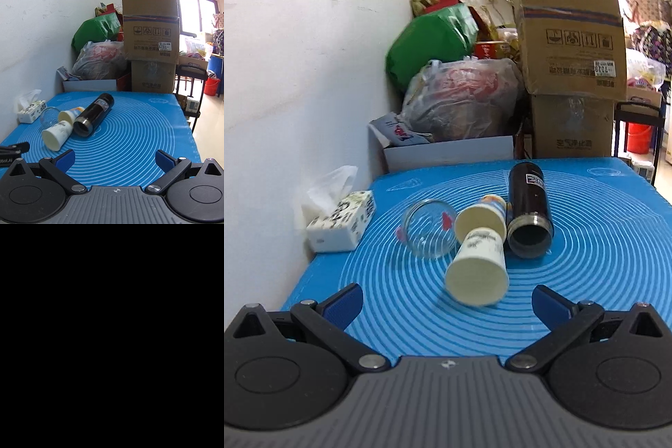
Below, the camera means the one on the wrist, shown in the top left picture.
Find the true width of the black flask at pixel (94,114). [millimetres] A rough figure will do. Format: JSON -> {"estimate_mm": 68}
